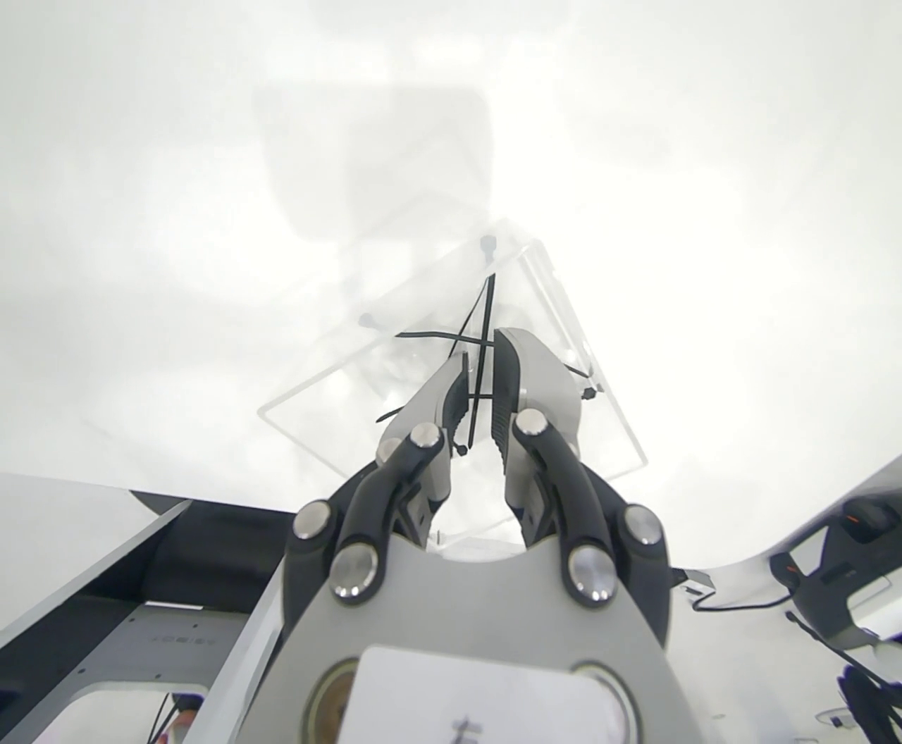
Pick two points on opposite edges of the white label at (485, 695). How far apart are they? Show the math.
True size: about 3.5 cm
Opposite edges: (351, 695), (614, 695)
Size in the image = 614 - 351 = 263 px
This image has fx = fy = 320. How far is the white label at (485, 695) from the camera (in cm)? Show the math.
Distance = focal length * true size / size in the image = 320 * 3.5 / 263 = 4.3 cm
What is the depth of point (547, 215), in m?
0.11
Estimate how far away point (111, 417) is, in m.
0.14
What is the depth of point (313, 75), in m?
0.09
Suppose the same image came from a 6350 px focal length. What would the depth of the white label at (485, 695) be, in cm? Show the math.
Distance = focal length * true size / size in the image = 6350 * 3.5 / 263 = 84.5 cm
